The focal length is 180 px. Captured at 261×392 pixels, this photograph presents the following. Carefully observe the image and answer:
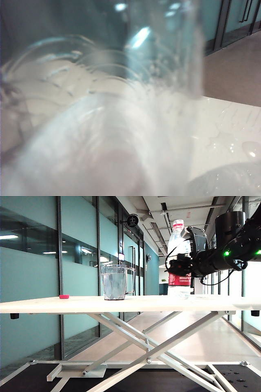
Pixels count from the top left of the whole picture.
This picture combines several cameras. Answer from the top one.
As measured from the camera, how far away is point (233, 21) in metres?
3.645

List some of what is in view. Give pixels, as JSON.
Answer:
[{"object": "bottle", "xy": [122, 122]}]

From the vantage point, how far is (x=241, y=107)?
31.6cm

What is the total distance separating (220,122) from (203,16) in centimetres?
305.9

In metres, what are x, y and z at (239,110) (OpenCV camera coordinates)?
(0.177, 0.022, 0.310)

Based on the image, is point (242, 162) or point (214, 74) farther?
point (214, 74)

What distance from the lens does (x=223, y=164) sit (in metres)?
0.218

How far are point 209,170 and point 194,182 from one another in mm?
26

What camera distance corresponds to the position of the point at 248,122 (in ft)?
0.932

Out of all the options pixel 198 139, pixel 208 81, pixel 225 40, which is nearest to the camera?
pixel 198 139

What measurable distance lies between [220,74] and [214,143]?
97.04 inches

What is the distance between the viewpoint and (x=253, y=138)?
255 millimetres

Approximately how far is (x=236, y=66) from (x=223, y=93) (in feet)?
3.127

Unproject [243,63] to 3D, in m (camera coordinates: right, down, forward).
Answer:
(1.660, -0.516, 2.803)

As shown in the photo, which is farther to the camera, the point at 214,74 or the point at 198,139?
the point at 214,74

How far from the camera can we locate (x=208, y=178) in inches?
7.97

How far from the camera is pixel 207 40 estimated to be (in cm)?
322.1

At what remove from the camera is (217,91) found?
2052 mm
